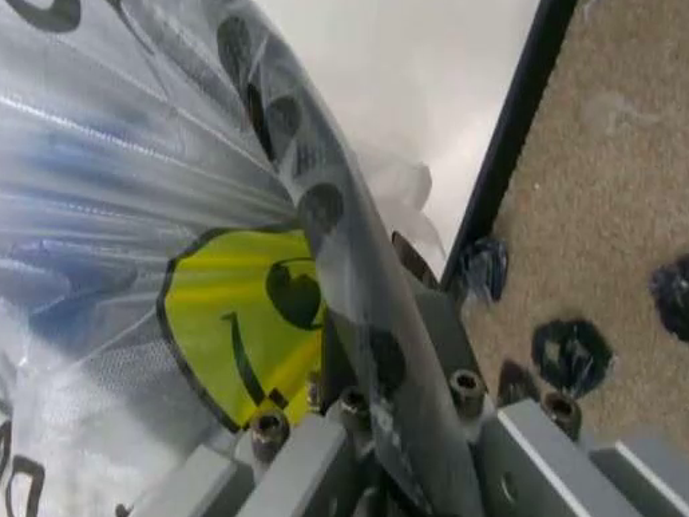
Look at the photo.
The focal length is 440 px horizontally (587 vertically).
Camera-to-surface at (301,15) range? Use mm. Tell me briefly.

367 mm from the camera.

Camera-to-surface at (660,251) range? Use mm. Tell me briefly.

411 mm from the camera.

Camera-to-surface at (507,276) range? Use mm. Tell me briefly.

542 mm from the camera.

Camera-to-surface at (406,122) range? Use mm. Tell me briefly.

457 mm from the camera.

Camera-to-surface at (571,259) range? Use mm. Tell me briefly.

480 mm from the camera.

Camera-to-surface at (518,141) range? Use mm. Tell me briefly.

528 mm from the camera.

From the camera, how far is the surface at (550,306)? Use mm. Tell me briefly.

496 mm.

What is the true 3D distance from the surface at (406,122) to the surface at (571,259)? Use mm. Tell me briefly.

Just about 215 mm.

